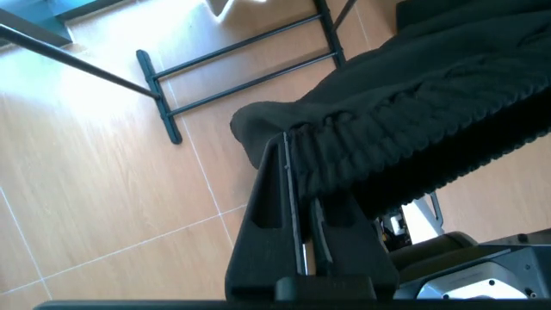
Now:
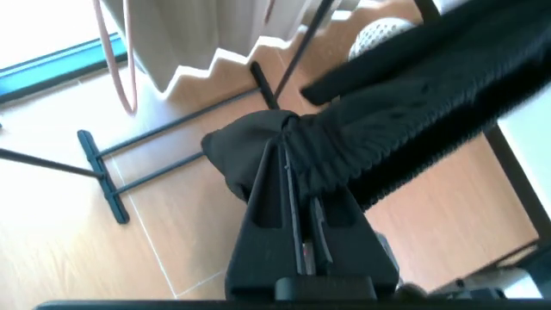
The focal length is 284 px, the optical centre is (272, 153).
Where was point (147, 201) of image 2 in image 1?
[198, 125]
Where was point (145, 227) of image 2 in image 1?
[195, 149]
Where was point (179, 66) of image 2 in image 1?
out of view
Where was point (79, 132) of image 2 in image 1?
[138, 51]
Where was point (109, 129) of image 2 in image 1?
[165, 50]
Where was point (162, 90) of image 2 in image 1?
[217, 14]
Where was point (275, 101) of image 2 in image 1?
[334, 31]
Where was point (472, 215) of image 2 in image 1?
[539, 180]
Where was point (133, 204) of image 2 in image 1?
[185, 126]
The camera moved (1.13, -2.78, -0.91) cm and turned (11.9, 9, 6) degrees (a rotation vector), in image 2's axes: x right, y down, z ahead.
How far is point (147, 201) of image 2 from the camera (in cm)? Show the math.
Same point in image 1: (198, 125)
Lens distortion: small
With the camera's turn undone = (198, 125) rotated by (-11.9, -9, -6) degrees = (148, 195)
Disparity in y = 195 - 201 = -6 px, too small to triangulate
Depth by eye ≈ 115.9 cm
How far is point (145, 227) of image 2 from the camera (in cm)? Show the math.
Same point in image 1: (195, 149)
Lens distortion: small
With the camera's turn undone = (195, 149) rotated by (-11.9, -9, -6) degrees = (145, 222)
Disparity in y = 222 - 227 = -5 px, too small to triangulate
Depth by eye ≈ 114.4 cm
